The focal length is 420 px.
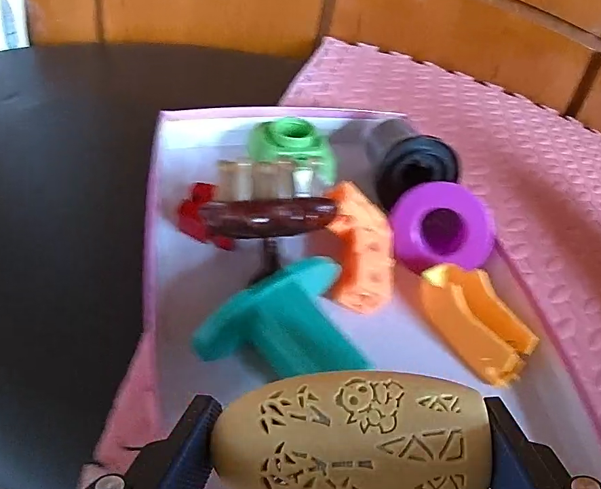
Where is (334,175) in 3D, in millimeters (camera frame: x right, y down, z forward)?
(24, -49, 295)

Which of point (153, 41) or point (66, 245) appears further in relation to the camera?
point (153, 41)

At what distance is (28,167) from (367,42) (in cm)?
45.5

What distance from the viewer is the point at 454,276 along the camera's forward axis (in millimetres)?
209

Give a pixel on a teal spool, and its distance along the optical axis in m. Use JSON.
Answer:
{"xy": [275, 328], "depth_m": 0.166}

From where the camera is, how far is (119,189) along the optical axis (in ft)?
1.005

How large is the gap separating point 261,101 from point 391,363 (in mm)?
327

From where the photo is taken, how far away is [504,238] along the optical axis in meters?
0.282

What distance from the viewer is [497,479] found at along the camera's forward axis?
0.080 m

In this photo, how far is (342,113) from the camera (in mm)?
312

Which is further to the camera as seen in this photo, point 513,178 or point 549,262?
point 513,178

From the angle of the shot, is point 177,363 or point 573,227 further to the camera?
point 573,227

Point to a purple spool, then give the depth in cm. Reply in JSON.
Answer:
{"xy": [441, 225], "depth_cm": 23.3}

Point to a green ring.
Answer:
(292,142)

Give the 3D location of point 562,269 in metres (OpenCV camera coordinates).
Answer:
(0.196, 0.015, 0.270)

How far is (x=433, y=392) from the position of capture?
0.094 m

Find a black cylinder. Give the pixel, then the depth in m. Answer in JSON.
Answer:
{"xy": [415, 161], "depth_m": 0.252}

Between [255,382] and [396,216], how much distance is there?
12.0 cm

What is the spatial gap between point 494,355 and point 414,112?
0.289m

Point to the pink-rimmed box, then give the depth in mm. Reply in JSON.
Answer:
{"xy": [154, 250], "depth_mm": 206}

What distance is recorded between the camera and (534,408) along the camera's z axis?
18.2 cm

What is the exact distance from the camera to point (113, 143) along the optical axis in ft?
1.170
